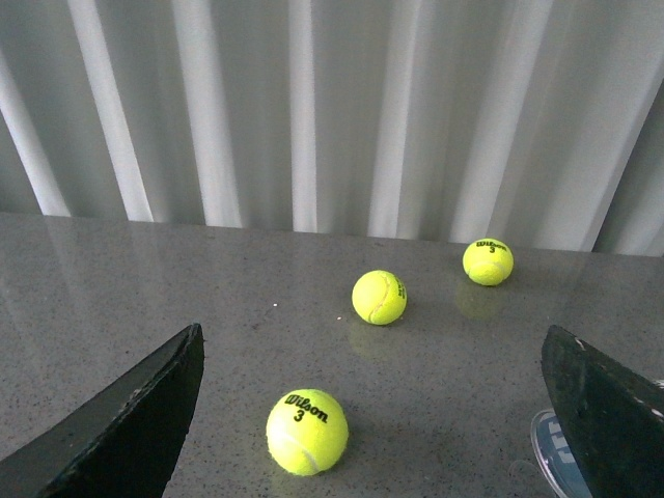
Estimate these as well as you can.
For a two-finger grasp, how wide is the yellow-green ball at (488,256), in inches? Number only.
2.7
